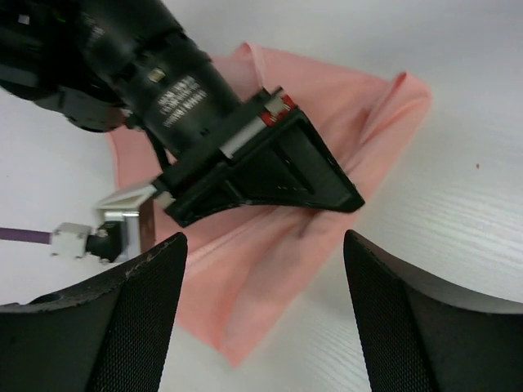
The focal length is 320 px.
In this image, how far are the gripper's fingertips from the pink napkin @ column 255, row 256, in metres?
0.115

